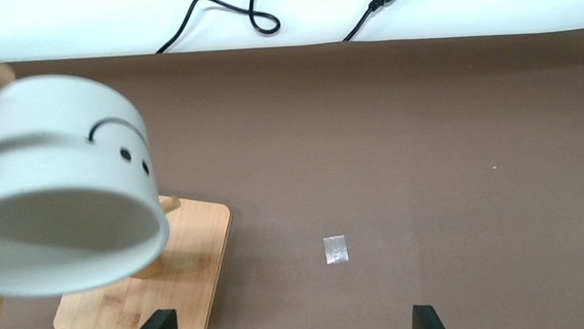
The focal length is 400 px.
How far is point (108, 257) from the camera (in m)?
0.236
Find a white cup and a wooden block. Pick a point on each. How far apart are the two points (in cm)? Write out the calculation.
White cup: pixel (78, 220), depth ≈ 24.2 cm
Wooden block: pixel (110, 313), depth ≈ 42.1 cm
Difference across the image ≈ 14.5 cm
Depth difference = 42.1 - 24.2 = 17.9 cm
Distance = sqrt(difference across the image^2 + depth difference^2) = sqrt(14.5^2 + 17.9^2) = 23.0 cm
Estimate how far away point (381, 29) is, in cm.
56.8
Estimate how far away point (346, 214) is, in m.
0.464
